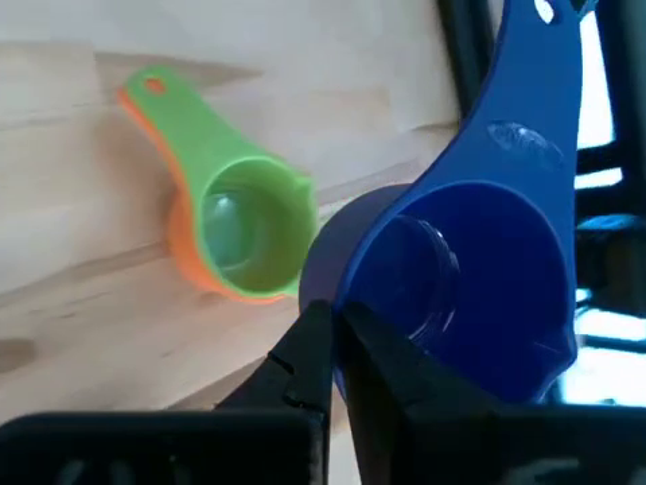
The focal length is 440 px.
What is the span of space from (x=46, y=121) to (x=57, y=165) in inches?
0.94

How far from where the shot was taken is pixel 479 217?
136 mm

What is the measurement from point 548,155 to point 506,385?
2.67 inches

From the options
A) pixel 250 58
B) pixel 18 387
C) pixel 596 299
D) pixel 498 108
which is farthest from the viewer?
pixel 596 299

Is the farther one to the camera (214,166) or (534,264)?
(214,166)

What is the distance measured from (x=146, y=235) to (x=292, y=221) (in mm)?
91

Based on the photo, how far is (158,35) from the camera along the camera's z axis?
0.272 meters

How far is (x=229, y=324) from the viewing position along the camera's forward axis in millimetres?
292

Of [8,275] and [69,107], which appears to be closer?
[8,275]

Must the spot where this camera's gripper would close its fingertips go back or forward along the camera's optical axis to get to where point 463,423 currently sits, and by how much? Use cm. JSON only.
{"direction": "back", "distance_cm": 6.4}

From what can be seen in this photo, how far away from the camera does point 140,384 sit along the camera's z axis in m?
0.252

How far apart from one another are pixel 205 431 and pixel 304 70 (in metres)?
0.351

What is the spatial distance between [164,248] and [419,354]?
0.224 metres

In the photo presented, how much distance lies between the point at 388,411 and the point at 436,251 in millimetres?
93

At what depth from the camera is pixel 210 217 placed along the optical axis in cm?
27.8

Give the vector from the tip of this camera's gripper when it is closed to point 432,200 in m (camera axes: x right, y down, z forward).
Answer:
(0.030, -0.032, 0.028)

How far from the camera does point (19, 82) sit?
0.221 m

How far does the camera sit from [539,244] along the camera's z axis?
128mm

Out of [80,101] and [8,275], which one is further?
[80,101]

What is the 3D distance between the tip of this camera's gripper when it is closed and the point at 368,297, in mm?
34

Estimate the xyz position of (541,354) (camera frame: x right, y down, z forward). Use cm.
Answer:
(6.5, 3.3, 13.3)

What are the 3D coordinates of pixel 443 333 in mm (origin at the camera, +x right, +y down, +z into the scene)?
(41, 31, 150)

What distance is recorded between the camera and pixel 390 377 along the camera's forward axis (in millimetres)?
68

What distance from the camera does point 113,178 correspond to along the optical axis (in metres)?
0.249

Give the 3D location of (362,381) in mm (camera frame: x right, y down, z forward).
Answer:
(7, 25, 79)

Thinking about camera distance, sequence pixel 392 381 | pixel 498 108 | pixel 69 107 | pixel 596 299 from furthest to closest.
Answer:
1. pixel 596 299
2. pixel 69 107
3. pixel 498 108
4. pixel 392 381

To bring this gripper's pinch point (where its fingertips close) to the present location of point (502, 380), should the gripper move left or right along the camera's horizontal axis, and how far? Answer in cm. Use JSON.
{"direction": "right", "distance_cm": 5.0}
